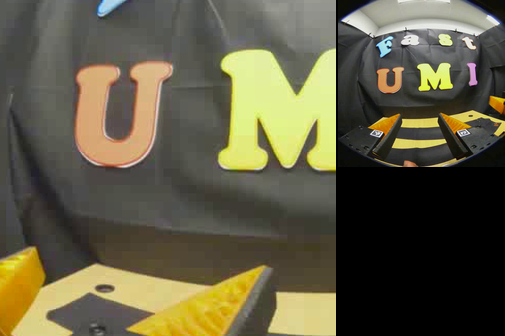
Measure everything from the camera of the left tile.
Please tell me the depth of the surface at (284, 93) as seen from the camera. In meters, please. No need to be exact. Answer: I'd estimate 0.73 meters.
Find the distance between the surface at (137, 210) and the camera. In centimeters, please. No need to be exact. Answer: Looks like 93 centimeters.
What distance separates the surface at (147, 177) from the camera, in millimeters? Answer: About 926 millimeters from the camera.
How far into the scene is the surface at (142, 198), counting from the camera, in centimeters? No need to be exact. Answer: It's roughly 93 centimeters from the lens.
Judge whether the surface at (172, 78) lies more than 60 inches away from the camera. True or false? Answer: False.
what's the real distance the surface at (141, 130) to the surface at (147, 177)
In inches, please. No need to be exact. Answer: Best guess: 5 inches.
